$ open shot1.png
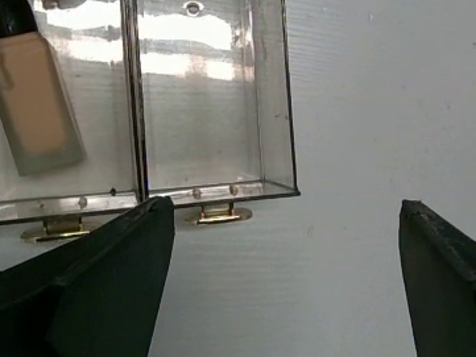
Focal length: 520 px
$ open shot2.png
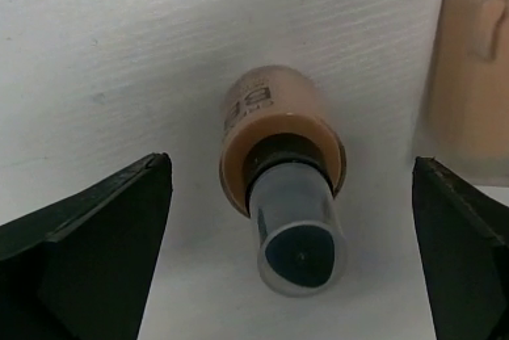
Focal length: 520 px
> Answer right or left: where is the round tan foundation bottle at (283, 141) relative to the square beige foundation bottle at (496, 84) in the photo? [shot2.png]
left
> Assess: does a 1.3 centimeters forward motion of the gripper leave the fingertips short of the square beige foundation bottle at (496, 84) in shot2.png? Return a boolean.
true
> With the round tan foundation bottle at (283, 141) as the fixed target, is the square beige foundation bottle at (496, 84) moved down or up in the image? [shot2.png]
down
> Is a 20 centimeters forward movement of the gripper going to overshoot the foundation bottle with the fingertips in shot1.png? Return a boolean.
true
